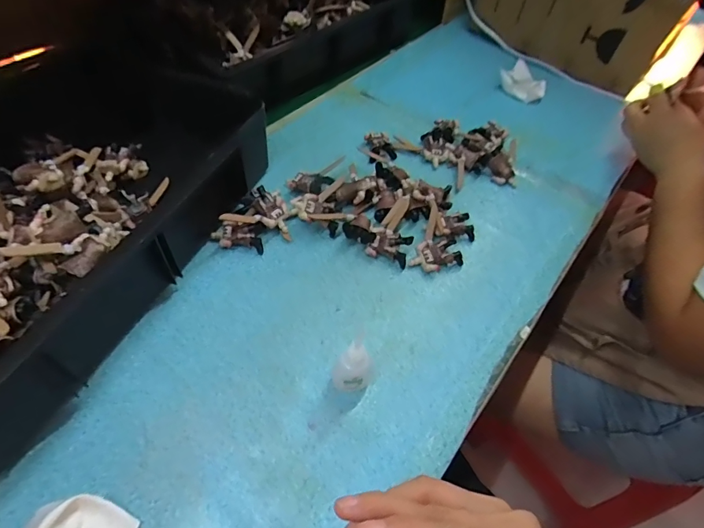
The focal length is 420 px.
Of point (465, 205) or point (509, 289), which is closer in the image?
point (509, 289)

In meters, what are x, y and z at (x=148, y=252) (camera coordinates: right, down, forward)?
(-0.176, -0.010, 0.364)

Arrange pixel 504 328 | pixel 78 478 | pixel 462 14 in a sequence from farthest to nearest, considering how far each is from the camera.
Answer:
pixel 462 14 → pixel 504 328 → pixel 78 478

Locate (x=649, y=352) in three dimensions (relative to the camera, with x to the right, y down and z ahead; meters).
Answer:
(0.396, 0.117, 0.559)

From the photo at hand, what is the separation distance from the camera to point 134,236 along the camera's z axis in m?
0.35

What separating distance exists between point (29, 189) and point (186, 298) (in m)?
0.19

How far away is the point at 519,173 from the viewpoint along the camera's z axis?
0.59 meters

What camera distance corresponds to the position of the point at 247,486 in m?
0.33

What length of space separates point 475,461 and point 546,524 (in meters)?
0.21

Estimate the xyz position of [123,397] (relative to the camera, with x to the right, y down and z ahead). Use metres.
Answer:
(-0.199, 0.116, 0.367)

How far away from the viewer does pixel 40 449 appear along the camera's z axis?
0.34 meters

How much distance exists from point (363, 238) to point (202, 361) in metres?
0.21

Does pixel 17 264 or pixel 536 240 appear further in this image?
pixel 536 240

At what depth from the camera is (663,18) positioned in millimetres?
574

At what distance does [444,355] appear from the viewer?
41.2 centimetres

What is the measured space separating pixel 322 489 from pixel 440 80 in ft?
2.05

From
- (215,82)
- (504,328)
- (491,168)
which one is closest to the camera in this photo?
(504,328)

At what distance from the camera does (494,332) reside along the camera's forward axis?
0.44 meters

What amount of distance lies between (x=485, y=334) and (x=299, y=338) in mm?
192

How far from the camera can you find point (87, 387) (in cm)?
36.9

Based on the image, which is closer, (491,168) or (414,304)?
(414,304)

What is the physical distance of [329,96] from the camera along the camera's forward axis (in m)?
0.67

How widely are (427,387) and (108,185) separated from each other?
41.7 cm
